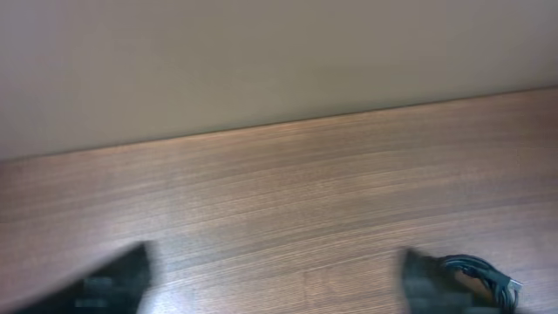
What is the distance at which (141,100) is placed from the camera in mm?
475

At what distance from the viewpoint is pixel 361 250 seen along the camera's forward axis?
441 millimetres

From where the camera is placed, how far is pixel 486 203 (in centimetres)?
47.7

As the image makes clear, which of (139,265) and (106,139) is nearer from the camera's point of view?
(139,265)

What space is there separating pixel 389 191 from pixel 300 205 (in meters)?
0.158

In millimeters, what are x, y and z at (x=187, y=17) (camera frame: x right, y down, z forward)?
(-120, -183, 365)

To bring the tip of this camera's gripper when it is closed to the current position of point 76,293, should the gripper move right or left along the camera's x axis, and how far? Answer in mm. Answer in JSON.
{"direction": "left", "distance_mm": 44}

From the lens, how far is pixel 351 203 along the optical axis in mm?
481

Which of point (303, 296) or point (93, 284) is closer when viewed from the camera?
point (93, 284)

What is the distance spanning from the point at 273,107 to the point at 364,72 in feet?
0.578

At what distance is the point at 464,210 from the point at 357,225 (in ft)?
0.610

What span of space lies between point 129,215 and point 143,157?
0.114 m

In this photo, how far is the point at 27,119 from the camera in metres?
0.469

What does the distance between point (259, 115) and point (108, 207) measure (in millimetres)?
315

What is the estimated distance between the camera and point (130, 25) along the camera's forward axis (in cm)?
36.2

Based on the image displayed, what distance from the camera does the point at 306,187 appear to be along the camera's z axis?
1.635 feet

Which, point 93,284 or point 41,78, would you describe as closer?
point 93,284

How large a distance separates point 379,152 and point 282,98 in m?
0.209

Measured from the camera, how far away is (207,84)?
46.7 cm

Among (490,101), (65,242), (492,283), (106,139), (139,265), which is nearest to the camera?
(139,265)

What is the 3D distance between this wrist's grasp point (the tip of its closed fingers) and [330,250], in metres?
0.374

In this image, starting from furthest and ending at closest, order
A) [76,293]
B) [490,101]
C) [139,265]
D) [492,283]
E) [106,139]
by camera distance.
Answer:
[490,101], [106,139], [492,283], [139,265], [76,293]

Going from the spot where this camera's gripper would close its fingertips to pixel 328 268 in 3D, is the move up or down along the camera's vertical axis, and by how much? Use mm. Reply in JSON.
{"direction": "down", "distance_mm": 134}

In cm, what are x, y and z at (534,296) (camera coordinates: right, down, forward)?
(36.9, 19.9, 40.4)

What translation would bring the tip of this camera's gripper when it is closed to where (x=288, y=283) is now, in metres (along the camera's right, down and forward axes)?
(0.014, 0.153, 0.324)

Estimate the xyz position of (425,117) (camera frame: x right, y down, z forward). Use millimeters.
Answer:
(298, -82, 573)

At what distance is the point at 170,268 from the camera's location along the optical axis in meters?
0.433
